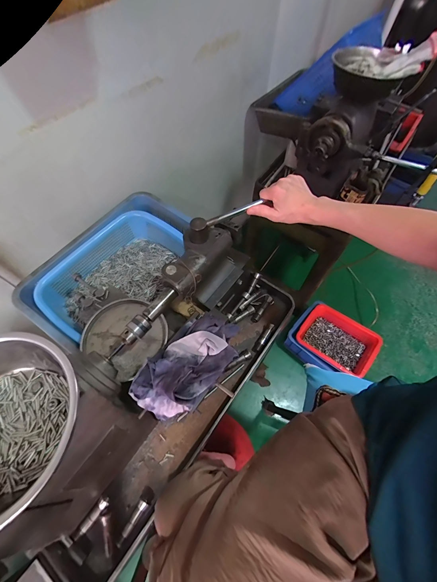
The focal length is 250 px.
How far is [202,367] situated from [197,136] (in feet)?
2.681

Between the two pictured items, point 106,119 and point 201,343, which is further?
point 106,119

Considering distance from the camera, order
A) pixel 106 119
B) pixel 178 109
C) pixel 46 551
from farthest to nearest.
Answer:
pixel 178 109 > pixel 106 119 > pixel 46 551

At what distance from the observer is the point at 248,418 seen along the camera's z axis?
1.165 meters

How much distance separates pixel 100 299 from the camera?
0.506 m

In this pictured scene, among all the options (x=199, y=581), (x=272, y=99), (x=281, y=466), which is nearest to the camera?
(x=199, y=581)

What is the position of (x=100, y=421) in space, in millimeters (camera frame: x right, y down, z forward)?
(-163, 180, 349)

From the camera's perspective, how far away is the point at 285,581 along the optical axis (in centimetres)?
27.7

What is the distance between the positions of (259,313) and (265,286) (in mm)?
82

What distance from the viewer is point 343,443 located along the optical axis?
35.3cm

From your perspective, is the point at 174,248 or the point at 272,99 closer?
the point at 174,248

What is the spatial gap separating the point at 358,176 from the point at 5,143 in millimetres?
878

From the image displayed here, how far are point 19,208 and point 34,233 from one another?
78 mm

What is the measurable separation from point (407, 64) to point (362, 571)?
90.9 centimetres

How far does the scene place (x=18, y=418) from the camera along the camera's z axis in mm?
294

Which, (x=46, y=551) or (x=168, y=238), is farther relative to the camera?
(x=168, y=238)

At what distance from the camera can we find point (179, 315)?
1.717 feet

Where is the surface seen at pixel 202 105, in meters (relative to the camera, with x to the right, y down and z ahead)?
(-0.050, -0.592, 0.809)

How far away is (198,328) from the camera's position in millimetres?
397

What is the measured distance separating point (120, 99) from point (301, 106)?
684mm

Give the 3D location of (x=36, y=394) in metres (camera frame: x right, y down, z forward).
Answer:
(-0.220, 0.126, 0.307)

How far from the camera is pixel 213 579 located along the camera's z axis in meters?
0.272

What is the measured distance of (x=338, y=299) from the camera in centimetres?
154.8
